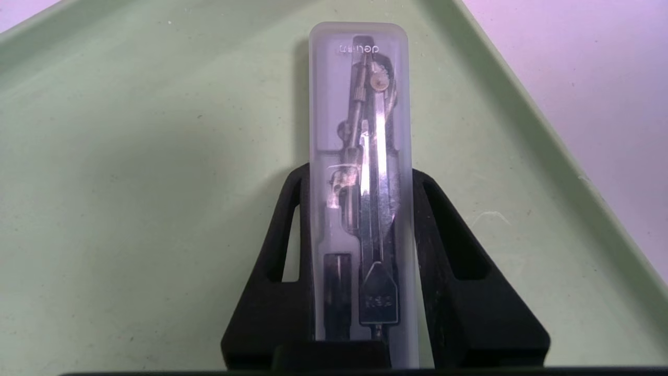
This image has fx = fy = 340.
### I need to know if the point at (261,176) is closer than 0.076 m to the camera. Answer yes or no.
No

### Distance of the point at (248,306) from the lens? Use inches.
2.9 in

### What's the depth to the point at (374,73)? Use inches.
4.5 in

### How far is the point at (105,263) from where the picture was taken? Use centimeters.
12.4 cm

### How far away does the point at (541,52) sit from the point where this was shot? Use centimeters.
13.4 cm

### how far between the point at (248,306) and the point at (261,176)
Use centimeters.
6.3 cm

